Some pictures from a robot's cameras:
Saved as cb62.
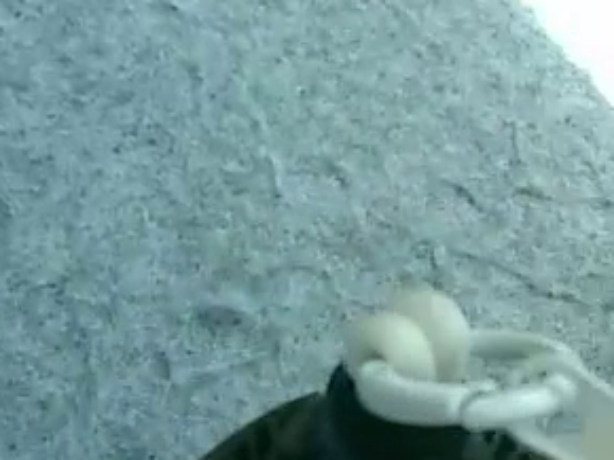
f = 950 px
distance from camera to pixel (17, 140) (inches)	10.4
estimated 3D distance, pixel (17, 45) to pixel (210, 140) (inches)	2.4
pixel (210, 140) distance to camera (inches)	10.7
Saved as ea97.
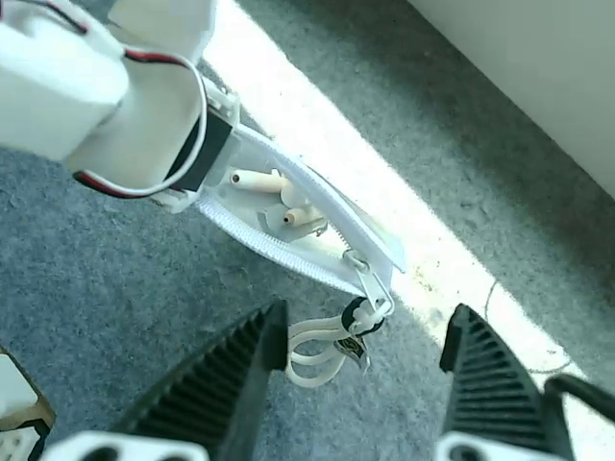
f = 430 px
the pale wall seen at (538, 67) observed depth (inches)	16.8
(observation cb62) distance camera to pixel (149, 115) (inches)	10.8
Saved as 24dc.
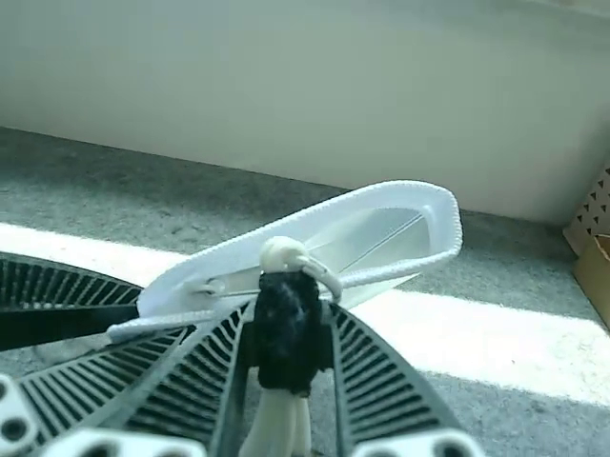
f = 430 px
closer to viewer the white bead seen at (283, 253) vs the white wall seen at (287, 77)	white bead
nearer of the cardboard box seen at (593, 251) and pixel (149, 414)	pixel (149, 414)
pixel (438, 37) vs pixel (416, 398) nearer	pixel (416, 398)
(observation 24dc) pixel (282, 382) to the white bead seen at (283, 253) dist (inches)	1.5
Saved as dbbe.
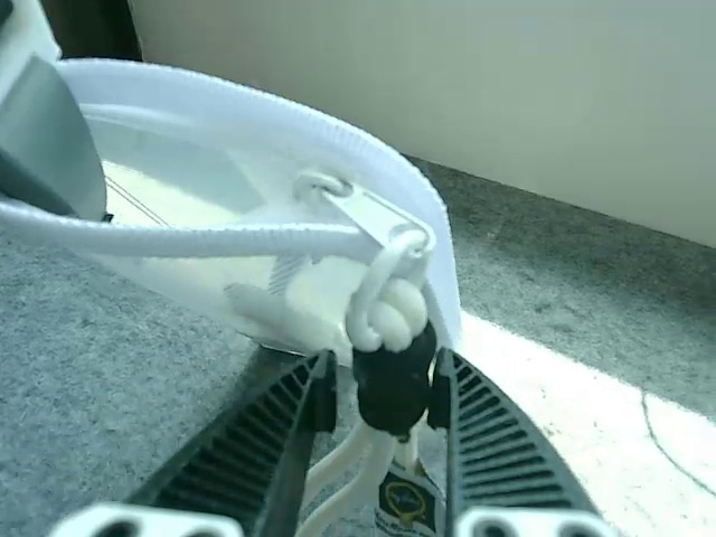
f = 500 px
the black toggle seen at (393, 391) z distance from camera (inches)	4.5
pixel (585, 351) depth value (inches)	12.0
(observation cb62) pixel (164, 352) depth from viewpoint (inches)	9.3
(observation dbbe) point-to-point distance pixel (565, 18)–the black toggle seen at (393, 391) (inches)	13.5
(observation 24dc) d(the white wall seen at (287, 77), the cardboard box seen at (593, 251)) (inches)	14.5
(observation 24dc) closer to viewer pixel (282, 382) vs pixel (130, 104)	pixel (282, 382)
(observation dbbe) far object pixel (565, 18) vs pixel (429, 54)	pixel (429, 54)
